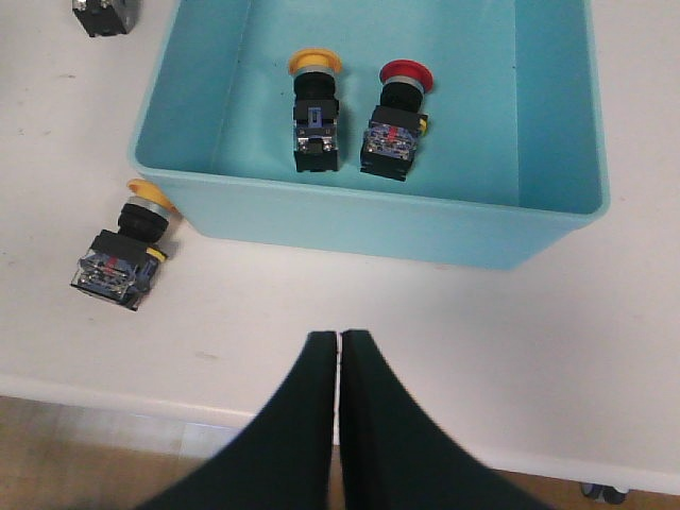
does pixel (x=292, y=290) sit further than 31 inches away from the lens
No.
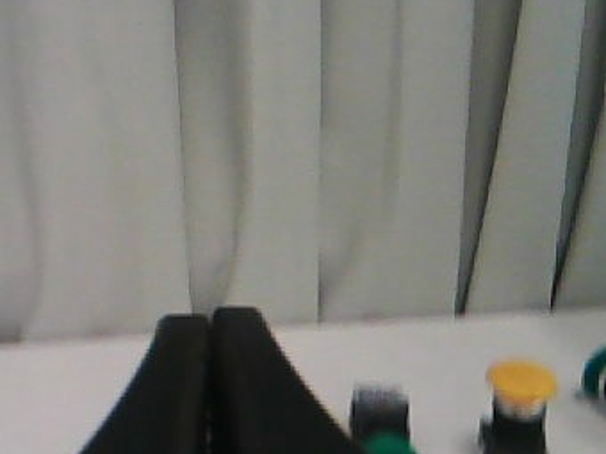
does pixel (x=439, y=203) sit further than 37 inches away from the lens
No.
